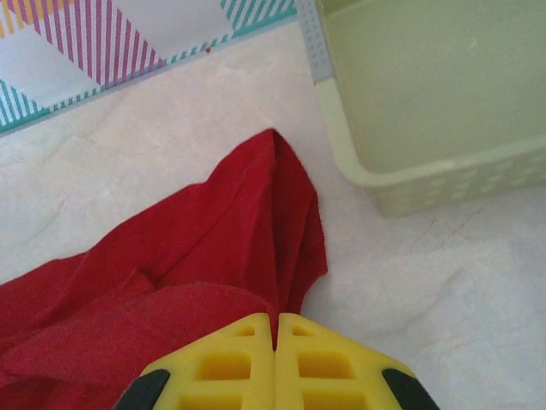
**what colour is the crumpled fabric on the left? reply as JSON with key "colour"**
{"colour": "red"}

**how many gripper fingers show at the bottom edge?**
two

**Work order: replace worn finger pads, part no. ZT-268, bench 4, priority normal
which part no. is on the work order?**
ZT-268

**Compare the cloth near (214, 240) with point (370, 295): which one is closer to the camera?**
Point (370, 295) is closer.

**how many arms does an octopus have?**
eight

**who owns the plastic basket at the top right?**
can't tell from a photo

